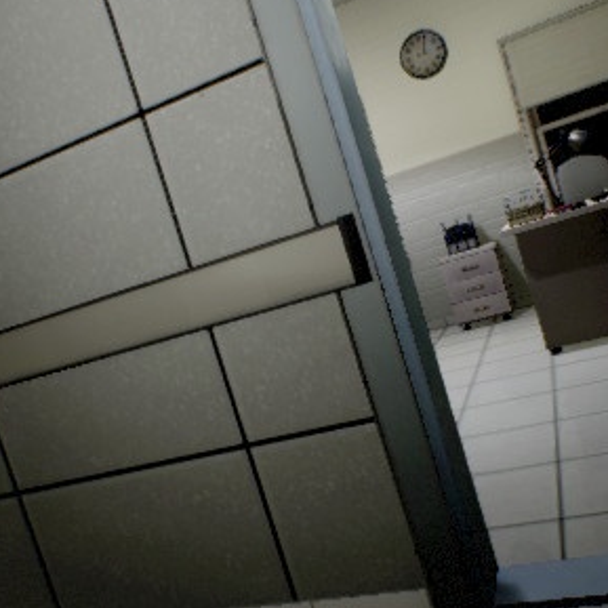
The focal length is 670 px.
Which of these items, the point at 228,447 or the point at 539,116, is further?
the point at 539,116

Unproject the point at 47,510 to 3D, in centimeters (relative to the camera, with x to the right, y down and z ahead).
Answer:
(-88, 71, 229)

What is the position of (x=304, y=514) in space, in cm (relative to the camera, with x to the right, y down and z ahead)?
(0, 62, 197)

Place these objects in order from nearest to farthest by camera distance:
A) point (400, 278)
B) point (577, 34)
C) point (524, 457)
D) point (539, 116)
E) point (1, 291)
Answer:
point (400, 278) → point (1, 291) → point (524, 457) → point (577, 34) → point (539, 116)

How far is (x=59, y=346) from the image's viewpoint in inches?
82.4

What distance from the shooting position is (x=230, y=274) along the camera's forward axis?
186 centimetres

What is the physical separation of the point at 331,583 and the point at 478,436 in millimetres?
1513

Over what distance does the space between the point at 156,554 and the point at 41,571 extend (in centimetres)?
50

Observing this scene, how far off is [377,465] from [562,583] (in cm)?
59

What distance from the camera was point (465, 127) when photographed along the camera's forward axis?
6400mm

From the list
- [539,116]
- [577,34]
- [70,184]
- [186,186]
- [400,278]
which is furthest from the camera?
[539,116]

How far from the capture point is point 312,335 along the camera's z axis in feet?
6.12

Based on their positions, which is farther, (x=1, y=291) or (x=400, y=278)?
(x=1, y=291)

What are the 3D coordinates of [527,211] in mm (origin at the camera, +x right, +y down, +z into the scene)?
(1426, -584, 4303)

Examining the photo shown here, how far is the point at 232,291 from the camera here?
6.12 ft

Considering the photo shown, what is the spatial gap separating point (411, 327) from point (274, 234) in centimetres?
45

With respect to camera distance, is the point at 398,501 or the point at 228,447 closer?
the point at 398,501

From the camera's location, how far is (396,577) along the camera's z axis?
1.90 metres

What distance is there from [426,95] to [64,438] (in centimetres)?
527

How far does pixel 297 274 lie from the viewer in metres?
1.80

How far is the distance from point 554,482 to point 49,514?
5.98ft

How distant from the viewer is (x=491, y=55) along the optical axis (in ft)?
20.4

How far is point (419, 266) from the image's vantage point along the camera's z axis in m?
6.76
